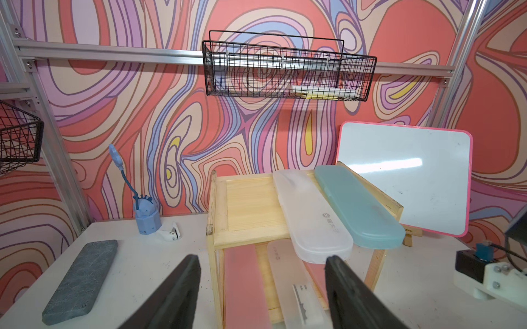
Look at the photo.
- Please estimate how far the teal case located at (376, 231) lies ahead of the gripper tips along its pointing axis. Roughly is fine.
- 5 inches along the approach axis.
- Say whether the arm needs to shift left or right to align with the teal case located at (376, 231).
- My answer: right.
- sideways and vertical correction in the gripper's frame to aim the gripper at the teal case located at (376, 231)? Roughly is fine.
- Go 6 inches to the right and 4 inches down.
